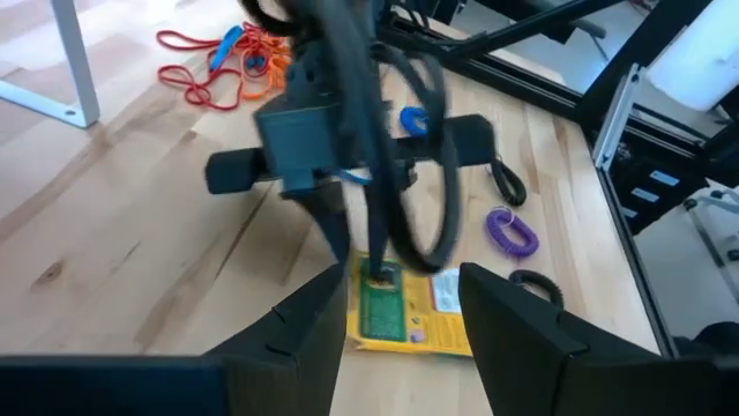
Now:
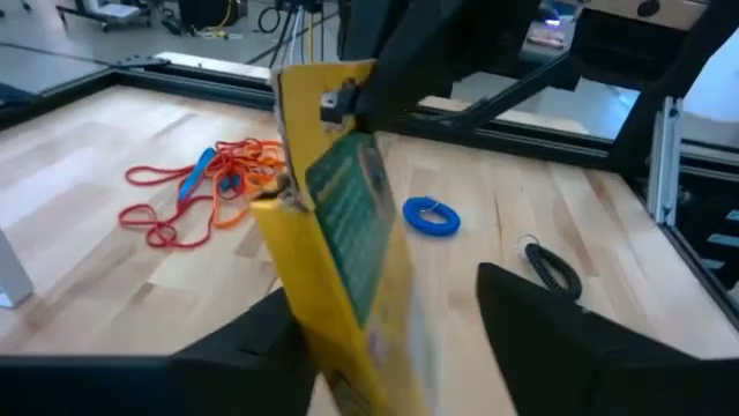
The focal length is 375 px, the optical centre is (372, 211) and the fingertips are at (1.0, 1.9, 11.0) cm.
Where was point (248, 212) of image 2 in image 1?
[270, 91]
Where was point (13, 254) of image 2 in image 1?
[89, 76]
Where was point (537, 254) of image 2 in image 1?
[499, 169]
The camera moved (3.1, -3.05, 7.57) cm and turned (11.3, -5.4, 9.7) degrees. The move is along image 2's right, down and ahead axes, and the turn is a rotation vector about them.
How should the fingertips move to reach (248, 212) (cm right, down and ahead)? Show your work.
In image 1: (270, 91)
Lens distortion: small
Without the rotation = (270, 91) rotated by (-11.3, 5.4, -9.7) degrees = (299, 185)
Disparity in x = 299 - 248 = 51 px
Pixels from centre = 299 - 372 = -73 px
Depth = (focal length * move right - pixels from centre * move ahead) / disparity = (375 * 3.1 - (-73) * 7.57) / 51 = (1162.5 - (-552.61)) / 51 = 1715.11 / 51 = 33.6 cm
Right of the camera = (x - centre x) * depth / focal length = (248 - 372) * 33.6 / 375 = -11.1 cm
Down from the camera = (y - centre y) * depth / focal length = (212 - 211) * 33.6 / 375 = 0.1 cm
From the fingertips = (right, down, depth) - fingertips = (-11.1, 0.1, 33.6) - (1.0, 1.9, 11.0) = (-12.1, -1.8, 22.6) cm
Would closing now pinch that exact spot? no
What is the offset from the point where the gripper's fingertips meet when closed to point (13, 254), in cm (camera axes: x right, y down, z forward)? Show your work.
In image 1: (89, 76)
Lens distortion: small
Without the rotation = (89, 76) rotated by (-11.3, 5.4, -9.7) degrees = (139, 202)
Disparity in x = 139 - 13 = 126 px
Pixels from centre = 139 - 372 = -233 px
Depth = (focal length * move right - pixels from centre * move ahead) / disparity = (375 * 3.1 - (-233) * 7.57) / 126 = (1162.5 - (-1763.81)) / 126 = 2926.31 / 126 = 23.2 cm
Right of the camera ≈ -22.5 cm
Down from the camera ≈ 2.7 cm
From the fingertips = (right, down, depth) - fingertips = (-22.5, 2.7, 23.2) - (1.0, 1.9, 11.0) = (-23.5, 0.8, 12.2) cm
Would closing now pinch that exact spot? no
